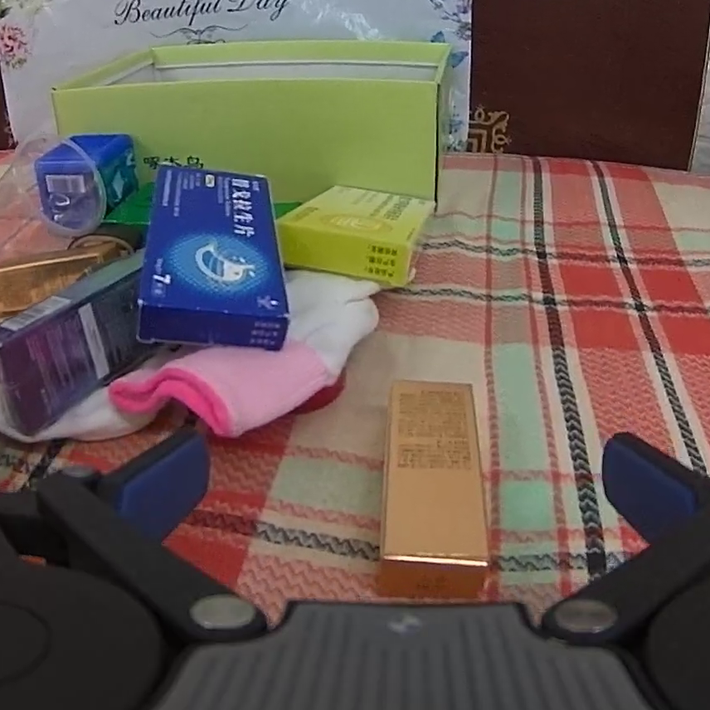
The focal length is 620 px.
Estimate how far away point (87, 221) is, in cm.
34.2
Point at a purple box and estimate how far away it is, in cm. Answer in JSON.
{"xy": [70, 350], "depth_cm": 21.4}
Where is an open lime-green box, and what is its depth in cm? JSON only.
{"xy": [253, 126], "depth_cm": 37.8}
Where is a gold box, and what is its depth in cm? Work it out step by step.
Location: (433, 483)
Edge pixels: (383, 487), (485, 493)
Size in the image = sqrt((485 - 383)^2 + (493 - 487)^2) = 102 px
Actual size ≈ 3.2 cm
Depth = focal length * actual size / size in the image = 620 * 3.2 / 102 = 19.5 cm
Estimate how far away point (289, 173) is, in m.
0.39
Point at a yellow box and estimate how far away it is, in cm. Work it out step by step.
Location: (357, 238)
Edge pixels: (277, 219), (417, 245)
Size in the image = sqrt((417 - 277)^2 + (245 - 219)^2) = 142 px
Actual size ≈ 6.8 cm
Depth = focal length * actual size / size in the image = 620 * 6.8 / 142 = 29.7 cm
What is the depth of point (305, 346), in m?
0.24
